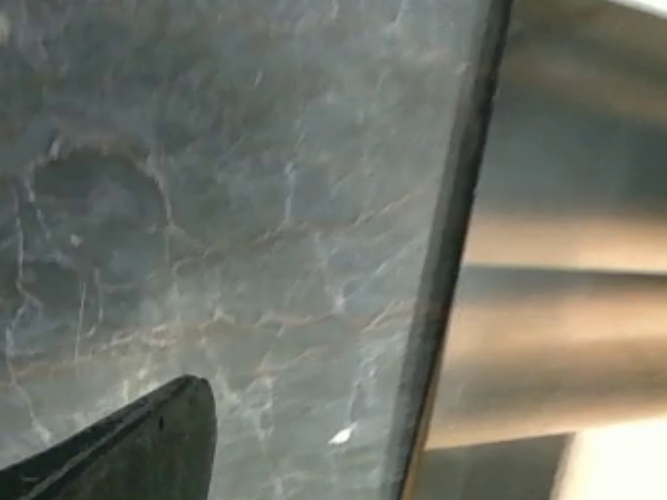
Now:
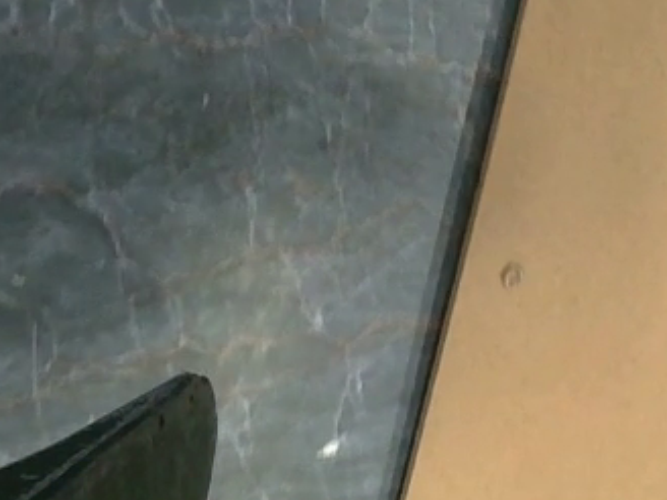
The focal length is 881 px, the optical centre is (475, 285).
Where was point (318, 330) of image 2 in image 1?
[339, 311]
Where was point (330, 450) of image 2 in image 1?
[342, 438]
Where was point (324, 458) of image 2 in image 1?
[336, 446]
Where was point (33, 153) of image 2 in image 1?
[104, 115]
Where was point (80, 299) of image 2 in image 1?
[129, 264]
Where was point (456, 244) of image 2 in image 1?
[462, 235]
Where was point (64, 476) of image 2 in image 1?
on the gripper
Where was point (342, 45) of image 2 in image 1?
[376, 39]
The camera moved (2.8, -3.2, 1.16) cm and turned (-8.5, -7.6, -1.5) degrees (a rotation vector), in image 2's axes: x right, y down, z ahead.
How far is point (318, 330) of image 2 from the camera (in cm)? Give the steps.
Same point in image 1: (339, 311)
Lens distortion: small
With the camera's turn undone = (339, 311) rotated by (8.5, 7.6, 1.5) degrees = (458, 178)
Parallax in y = 178 − 330 = -152 px
Pixels from centre = 178 − 285 = -107 px
Depth = (focal length × move down − pixels from centre × move ahead) ÷ parallax = (881 × (-3.2) − (-107) × 1.16) ÷ (-152) = (-2819.2 − (-124.12)) ÷ (-152) = -2695.08 ÷ (-152) = 17.7 cm
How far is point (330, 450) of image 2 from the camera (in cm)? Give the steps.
Same point in image 1: (342, 438)
Lens distortion: small
With the camera's turn undone = (342, 438) rotated by (8.5, 7.6, 1.5) degrees = (459, 303)
Parallax in y = 303 − 450 = -147 px
Pixels from centre = 303 − 285 = 18 px
Depth = (focal length × move down − pixels from centre × move ahead) ÷ parallax = (881 × (-3.2) − 18 × 1.16) ÷ (-147) = (-2819.2 − 20.88) ÷ (-147) = -2840.08 ÷ (-147) = 19.3 cm
